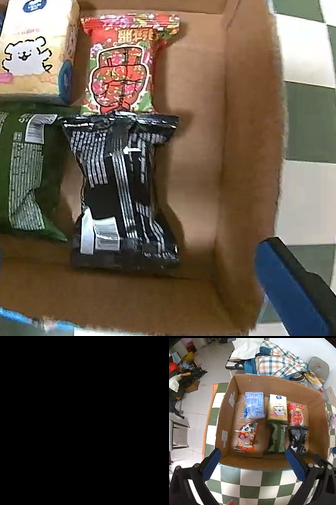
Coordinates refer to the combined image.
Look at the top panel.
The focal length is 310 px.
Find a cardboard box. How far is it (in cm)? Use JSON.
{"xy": [249, 121], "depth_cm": 18.6}
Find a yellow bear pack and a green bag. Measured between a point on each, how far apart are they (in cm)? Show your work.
Yellow bear pack: at (36, 51), depth ≈ 22.9 cm
Green bag: at (26, 177), depth ≈ 21.6 cm
Difference across the image ≈ 9.7 cm
Depth difference = 22.9 - 21.6 = 1.3 cm
Straight-line distance = √(difference across the image² + depth difference²) = √(9.7² + 1.3²) = 9.8 cm
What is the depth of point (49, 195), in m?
0.240
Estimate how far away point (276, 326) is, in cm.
22.5
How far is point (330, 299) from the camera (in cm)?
6.6
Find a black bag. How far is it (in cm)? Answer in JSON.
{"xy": [124, 192], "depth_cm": 21.2}
